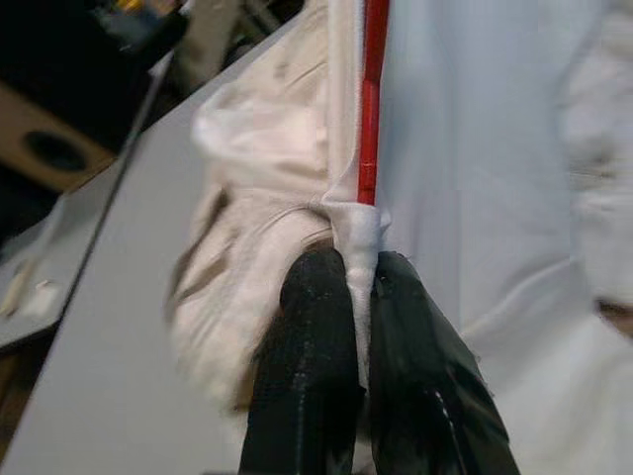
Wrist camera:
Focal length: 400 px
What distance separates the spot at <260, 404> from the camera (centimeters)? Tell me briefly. Looks like 5.9 cm.
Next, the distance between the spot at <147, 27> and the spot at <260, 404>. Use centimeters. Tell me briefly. My estimate is 114.0 cm.
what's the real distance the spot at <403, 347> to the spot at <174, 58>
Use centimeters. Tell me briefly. About 106.1 cm, straight-line.
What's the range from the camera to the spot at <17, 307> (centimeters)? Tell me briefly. I'd estimate 75.5 cm.
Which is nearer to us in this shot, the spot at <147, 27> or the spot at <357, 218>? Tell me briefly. Going with the spot at <357, 218>.
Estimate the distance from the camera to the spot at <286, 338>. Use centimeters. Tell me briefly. Estimated at 6.4 cm.
